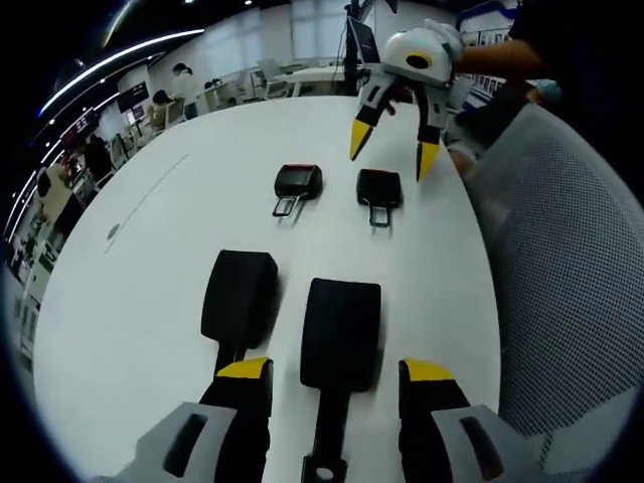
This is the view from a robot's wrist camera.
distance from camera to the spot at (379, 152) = 317 millimeters
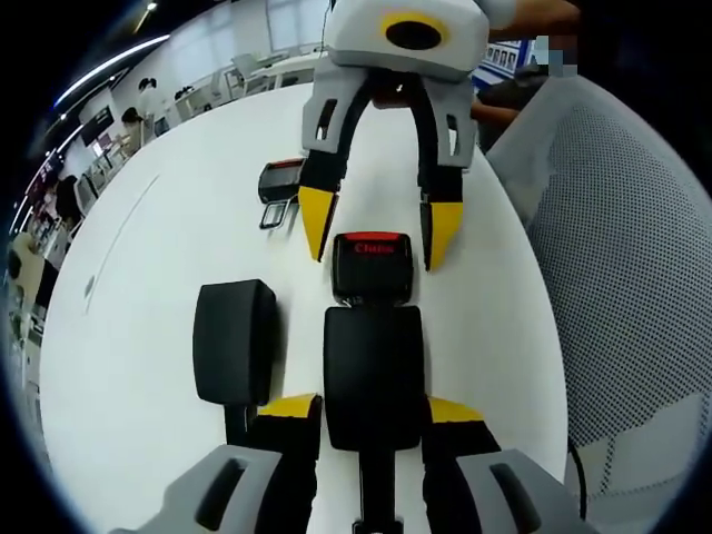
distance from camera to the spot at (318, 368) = 139 millimeters
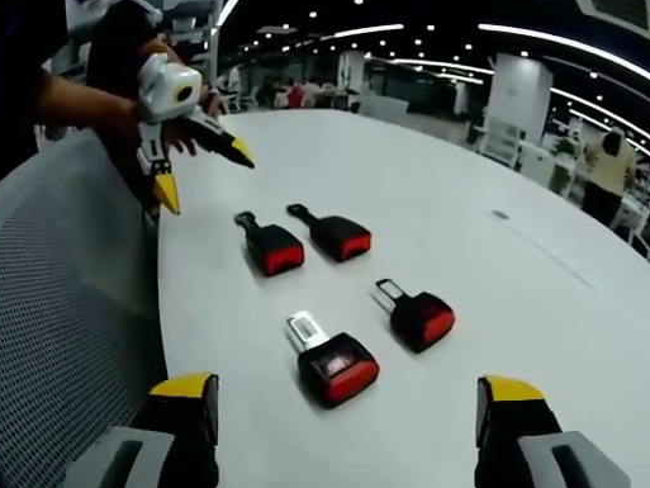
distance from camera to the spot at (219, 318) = 245 millimeters
